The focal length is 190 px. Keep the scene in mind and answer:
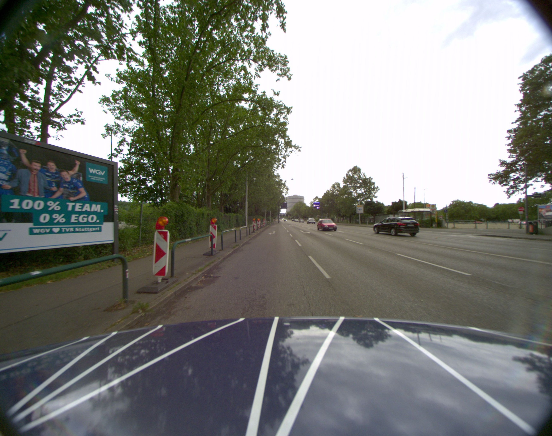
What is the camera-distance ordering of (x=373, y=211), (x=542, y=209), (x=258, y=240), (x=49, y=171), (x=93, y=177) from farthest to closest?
(x=542, y=209) → (x=373, y=211) → (x=258, y=240) → (x=93, y=177) → (x=49, y=171)

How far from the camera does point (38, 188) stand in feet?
15.9

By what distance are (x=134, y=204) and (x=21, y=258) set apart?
3961 millimetres

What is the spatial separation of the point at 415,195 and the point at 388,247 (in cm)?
2895

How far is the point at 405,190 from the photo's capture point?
106 feet

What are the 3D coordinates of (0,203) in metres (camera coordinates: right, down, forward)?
(-6.16, -0.37, 4.32)

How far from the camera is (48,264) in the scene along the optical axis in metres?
5.74

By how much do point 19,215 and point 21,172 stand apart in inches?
39.9

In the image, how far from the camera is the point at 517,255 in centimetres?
778

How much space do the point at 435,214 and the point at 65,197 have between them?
41.1 m

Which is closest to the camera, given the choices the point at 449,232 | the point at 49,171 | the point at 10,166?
the point at 10,166

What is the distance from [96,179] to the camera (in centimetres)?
604

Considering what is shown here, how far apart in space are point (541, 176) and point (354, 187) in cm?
2739

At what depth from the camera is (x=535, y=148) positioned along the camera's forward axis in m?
18.4

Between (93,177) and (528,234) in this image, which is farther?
(528,234)

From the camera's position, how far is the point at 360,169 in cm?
4724

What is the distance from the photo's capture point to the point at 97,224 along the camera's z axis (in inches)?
239

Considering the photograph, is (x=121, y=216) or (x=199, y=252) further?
(x=199, y=252)

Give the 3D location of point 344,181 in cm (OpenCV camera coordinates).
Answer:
(1675, -969, 4809)

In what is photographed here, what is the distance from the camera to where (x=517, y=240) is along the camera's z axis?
13.2m

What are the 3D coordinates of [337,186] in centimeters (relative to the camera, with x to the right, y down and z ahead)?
(2000, -1116, 6386)

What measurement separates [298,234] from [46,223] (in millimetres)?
16320

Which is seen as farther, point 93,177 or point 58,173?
point 93,177
